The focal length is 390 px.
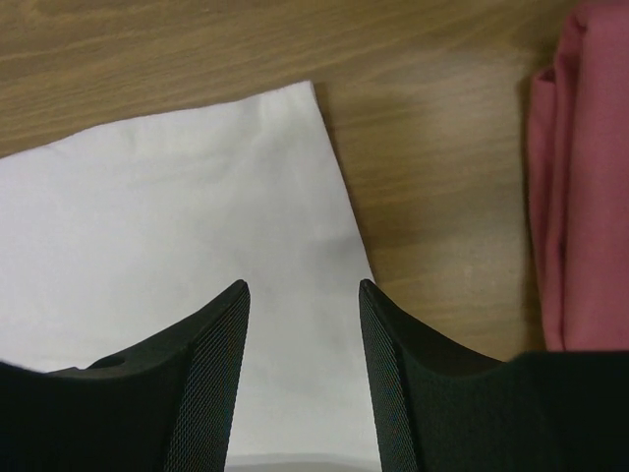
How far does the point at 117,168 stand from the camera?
0.676 ft

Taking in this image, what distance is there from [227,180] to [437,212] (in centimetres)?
10.5

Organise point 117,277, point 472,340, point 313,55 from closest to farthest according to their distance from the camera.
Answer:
point 313,55, point 472,340, point 117,277

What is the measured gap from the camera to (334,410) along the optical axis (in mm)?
221

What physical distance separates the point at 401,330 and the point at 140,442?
6.0 cm

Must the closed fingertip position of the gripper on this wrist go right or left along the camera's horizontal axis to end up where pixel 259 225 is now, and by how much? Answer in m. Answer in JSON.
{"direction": "left", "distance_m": 0.023}

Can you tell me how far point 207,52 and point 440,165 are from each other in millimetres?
122

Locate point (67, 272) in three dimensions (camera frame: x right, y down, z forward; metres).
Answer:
(-0.150, 0.021, 0.229)

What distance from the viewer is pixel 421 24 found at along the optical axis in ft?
0.536

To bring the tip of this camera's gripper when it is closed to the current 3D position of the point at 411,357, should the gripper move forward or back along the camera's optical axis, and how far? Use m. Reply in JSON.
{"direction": "back", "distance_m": 0.073}

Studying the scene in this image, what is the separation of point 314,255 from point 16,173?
17.8cm

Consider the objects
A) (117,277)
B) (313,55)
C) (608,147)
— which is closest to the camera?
(608,147)

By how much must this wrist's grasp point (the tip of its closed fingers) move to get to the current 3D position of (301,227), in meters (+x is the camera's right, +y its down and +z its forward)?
(-0.002, -0.025, 0.046)

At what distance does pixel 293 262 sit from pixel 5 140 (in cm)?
17.8

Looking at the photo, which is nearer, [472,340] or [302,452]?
[472,340]

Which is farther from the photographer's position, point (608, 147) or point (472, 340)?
point (472, 340)

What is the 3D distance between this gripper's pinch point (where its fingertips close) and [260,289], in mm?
65

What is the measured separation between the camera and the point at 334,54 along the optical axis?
173 millimetres

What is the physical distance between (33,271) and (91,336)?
0.053m

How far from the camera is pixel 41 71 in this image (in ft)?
0.658

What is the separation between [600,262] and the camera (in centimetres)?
15.0

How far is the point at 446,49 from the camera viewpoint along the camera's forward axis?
0.164 m

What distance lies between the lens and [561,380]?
0.032 metres

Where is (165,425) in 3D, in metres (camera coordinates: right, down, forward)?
(-0.028, 0.034, 0.070)

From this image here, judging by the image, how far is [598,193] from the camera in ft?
0.467

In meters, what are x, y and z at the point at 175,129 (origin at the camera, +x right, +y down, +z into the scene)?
(-0.072, -0.055, 0.195)

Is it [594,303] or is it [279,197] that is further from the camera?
[279,197]
